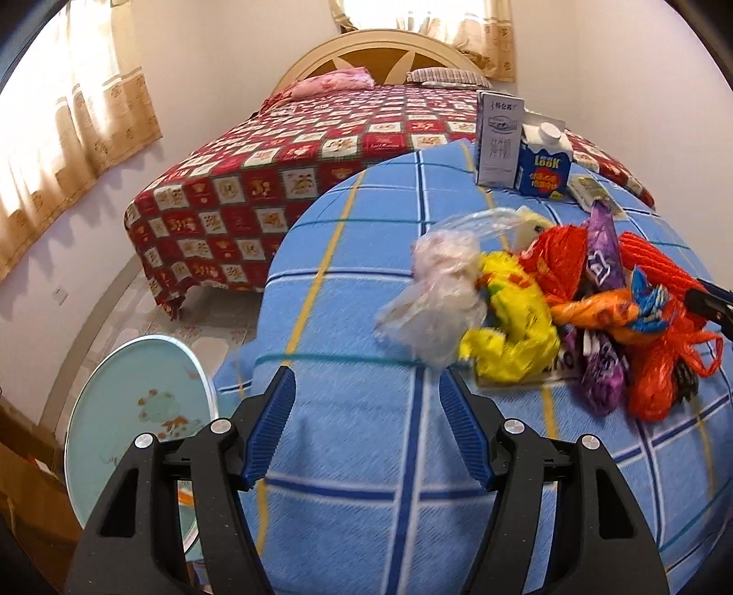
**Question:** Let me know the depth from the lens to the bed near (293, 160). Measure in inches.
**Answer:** 21.6

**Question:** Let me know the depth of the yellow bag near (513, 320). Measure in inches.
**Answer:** 5.5

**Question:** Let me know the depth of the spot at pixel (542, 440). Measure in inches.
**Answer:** 2.5

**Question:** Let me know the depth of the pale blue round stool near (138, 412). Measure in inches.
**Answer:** 9.2

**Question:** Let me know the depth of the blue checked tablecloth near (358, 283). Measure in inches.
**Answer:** 8.2

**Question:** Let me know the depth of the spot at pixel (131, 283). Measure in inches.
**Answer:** 52.0

